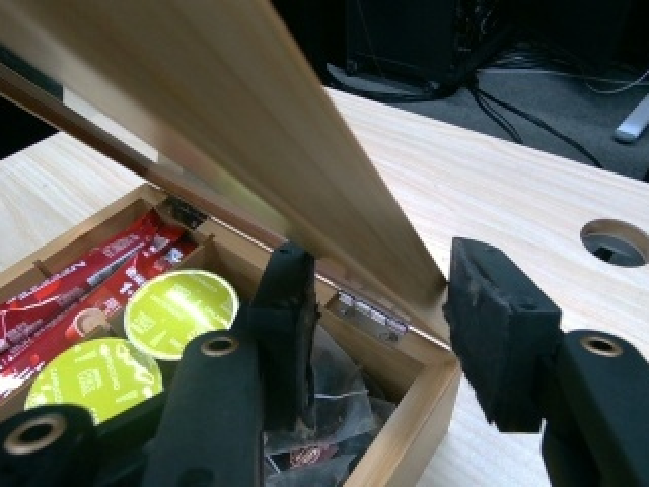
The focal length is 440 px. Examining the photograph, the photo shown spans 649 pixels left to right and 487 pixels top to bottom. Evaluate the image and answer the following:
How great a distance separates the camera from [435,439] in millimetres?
208

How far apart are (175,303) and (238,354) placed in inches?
6.38

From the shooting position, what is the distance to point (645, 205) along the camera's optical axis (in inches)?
13.36

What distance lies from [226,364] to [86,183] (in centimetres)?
43.6

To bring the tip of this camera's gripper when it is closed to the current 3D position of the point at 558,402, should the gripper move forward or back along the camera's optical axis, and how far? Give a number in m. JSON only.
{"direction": "back", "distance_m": 0.045}

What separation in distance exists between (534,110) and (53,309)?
5.857 ft

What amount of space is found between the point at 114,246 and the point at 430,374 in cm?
18.2

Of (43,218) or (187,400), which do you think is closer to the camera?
(187,400)

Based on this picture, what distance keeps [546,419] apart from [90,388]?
187 mm

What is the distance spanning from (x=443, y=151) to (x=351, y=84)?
5.116 feet

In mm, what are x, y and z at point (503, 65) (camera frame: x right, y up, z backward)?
(797, 787, -1910)

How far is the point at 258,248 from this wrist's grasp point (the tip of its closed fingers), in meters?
0.14

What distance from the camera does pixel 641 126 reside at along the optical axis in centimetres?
144.9

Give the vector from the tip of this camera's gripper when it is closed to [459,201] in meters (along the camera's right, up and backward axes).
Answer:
(0.099, 0.041, -0.252)

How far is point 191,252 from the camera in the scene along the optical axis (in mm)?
242

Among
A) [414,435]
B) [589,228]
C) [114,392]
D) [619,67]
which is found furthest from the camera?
[619,67]

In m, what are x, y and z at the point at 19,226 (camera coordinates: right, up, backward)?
(-0.268, 0.015, -0.398)

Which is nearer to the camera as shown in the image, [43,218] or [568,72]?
[43,218]

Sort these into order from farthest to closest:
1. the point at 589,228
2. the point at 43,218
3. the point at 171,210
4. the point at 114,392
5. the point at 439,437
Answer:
the point at 43,218, the point at 589,228, the point at 171,210, the point at 439,437, the point at 114,392

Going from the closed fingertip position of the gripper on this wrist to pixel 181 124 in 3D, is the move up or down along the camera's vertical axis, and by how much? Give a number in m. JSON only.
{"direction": "up", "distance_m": 0.018}

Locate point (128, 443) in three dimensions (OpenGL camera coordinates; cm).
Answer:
(-2.7, -2.8, -6.3)

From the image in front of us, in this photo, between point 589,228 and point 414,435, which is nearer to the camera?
point 414,435

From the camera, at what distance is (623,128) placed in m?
1.44

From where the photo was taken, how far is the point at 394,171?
402 mm

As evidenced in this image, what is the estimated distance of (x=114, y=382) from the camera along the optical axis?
0.20 m

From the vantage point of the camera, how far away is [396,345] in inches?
7.47

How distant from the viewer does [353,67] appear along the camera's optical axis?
71.67 inches
